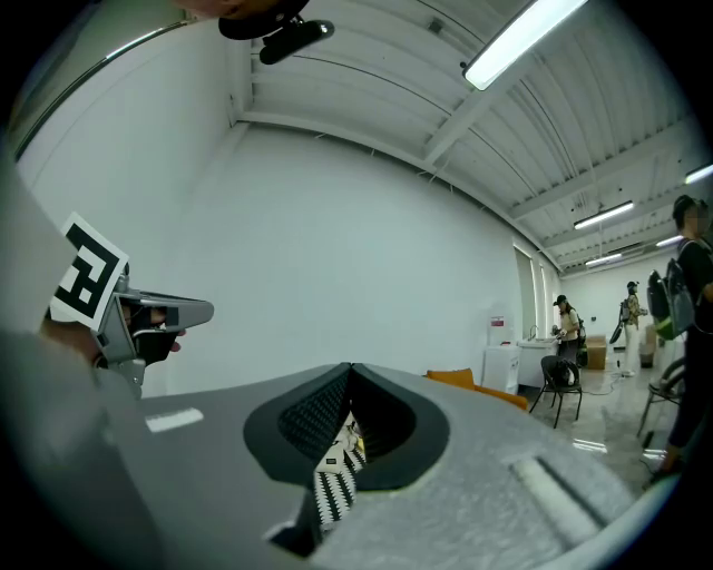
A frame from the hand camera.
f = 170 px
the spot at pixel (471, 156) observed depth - 1.44 m
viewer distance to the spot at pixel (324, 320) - 1.08 m
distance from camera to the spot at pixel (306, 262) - 1.12 m
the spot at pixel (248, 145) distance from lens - 1.14 m
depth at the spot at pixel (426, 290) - 1.39 m
